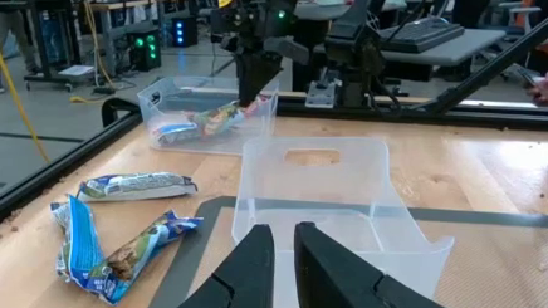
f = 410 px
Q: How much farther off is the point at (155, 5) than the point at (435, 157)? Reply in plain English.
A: Looks like 4.57 m.
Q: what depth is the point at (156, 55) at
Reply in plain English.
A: Somewhere near 4.77 m.
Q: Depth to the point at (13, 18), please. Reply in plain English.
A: It's about 3.83 m away.
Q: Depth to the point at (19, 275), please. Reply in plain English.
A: About 0.33 m from the camera.
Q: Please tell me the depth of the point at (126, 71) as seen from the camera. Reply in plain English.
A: I'd say 4.65 m.
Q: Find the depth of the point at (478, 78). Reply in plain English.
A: I'd estimate 0.71 m.
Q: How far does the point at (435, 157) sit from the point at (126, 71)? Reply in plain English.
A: 4.61 m
